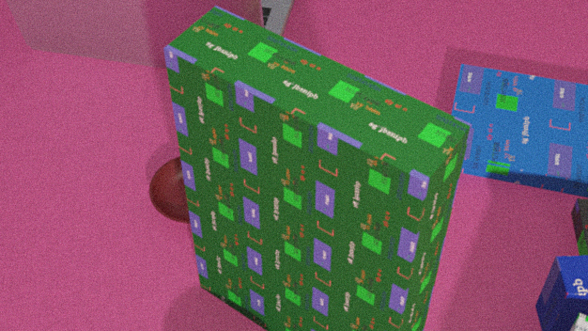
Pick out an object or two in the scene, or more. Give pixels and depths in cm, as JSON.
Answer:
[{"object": "book", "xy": [559, 134], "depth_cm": 89.3}]

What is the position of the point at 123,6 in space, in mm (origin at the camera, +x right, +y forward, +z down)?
(-191, 906, -178)

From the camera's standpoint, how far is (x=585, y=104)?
3.025 feet

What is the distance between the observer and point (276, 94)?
1.741 ft

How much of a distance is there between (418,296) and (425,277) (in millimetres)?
20

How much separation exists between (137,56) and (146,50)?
21 mm

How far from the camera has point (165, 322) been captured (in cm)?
77.0

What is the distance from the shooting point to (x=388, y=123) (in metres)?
0.514

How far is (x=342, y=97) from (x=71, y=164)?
1.512ft

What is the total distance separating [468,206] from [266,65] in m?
0.384

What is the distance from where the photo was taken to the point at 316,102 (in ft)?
1.726

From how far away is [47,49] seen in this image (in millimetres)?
1010

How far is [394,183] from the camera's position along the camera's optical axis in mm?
503

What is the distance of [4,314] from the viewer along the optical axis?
773 mm

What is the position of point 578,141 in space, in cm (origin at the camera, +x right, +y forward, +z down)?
(30.1, 88.7, -2.6)
